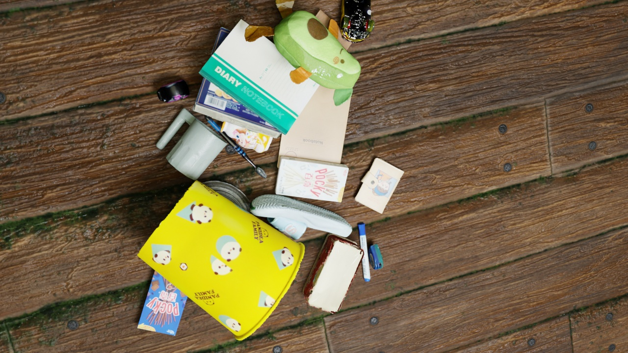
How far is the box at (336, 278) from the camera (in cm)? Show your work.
Edges: (348, 238), (316, 308)
Physical size ≈ 17.7 cm
Size in the image = sqrt((348 - 316)^2 + (308 - 238)^2) = 77 px
Focal length ≈ 450 px
Distance from the camera = focal length * physical size / size in the image = 450 * 17.7 / 77 = 103.4 cm
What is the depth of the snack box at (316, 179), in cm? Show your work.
Edges: (277, 175), (345, 184)
Physical size ≈ 15.6 cm
Size in the image = sqrt((345 - 277)^2 + (184 - 175)^2) = 69 px
Distance from the camera = focal length * physical size / size in the image = 450 * 15.6 / 69 = 101.7 cm
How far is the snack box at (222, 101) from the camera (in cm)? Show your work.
Edges: (194, 104), (280, 133)
Physical size ≈ 18.9 cm
Size in the image = sqrt((280 - 194)^2 + (133 - 104)^2) = 91 px
Distance from the camera = focal length * physical size / size in the image = 450 * 18.9 / 91 = 93.5 cm
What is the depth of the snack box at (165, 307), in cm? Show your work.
Edges: (158, 273), (141, 329)
Physical size ≈ 13.1 cm
Size in the image = sqrt((158 - 141)^2 + (329 - 273)^2) = 59 px
Distance from the camera = focal length * physical size / size in the image = 450 * 13.1 / 59 = 99.9 cm
